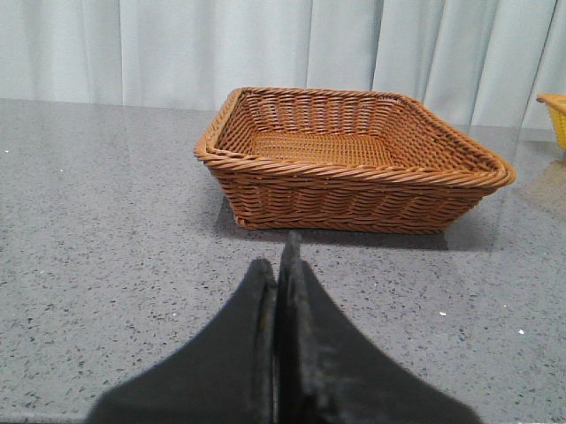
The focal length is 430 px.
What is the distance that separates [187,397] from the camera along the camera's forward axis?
53mm

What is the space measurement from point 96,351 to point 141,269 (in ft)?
0.249

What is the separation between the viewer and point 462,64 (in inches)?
30.05

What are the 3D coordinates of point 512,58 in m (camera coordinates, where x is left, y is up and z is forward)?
(-0.393, 0.230, 0.752)

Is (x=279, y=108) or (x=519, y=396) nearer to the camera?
(x=519, y=396)

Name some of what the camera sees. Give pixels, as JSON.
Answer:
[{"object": "brown wicker basket", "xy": [354, 159]}]

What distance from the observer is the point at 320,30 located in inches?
28.41

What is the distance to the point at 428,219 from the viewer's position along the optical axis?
1.124 ft

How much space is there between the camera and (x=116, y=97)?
2.523ft

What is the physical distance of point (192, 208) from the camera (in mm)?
386

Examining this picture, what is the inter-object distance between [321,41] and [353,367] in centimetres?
72.3

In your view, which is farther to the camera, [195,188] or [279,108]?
[279,108]

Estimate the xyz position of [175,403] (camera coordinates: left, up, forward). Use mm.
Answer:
(13, -25, 51)

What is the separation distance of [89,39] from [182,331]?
63.4 centimetres

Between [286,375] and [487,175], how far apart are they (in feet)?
0.919

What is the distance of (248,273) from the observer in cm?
10.5

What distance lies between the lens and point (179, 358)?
66 millimetres

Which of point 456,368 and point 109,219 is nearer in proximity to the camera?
point 456,368
